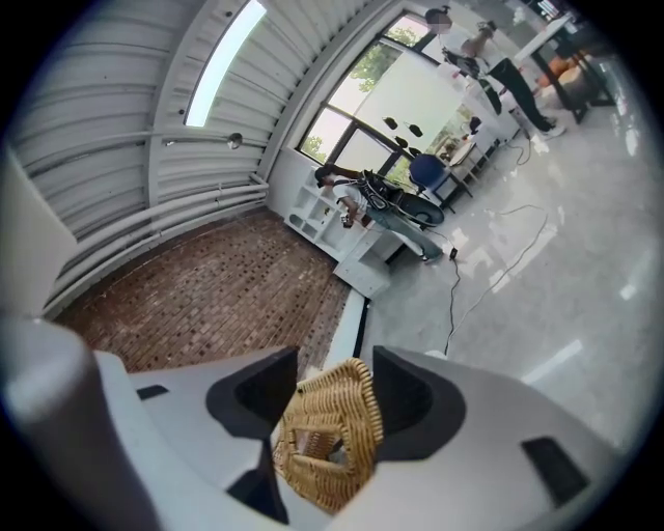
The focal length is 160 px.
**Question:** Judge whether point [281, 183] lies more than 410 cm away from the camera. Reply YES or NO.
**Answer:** NO

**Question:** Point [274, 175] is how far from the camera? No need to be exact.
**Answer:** 246 cm

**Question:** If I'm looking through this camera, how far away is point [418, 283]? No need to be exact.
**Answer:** 159 cm

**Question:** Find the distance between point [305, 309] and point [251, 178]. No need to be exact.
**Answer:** 242 cm

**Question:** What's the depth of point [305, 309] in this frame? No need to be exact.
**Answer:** 177 cm

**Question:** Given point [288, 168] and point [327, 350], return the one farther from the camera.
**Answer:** point [288, 168]

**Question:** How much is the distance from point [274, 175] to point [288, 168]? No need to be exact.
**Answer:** 32 cm

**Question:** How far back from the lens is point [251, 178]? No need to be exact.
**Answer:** 237 cm

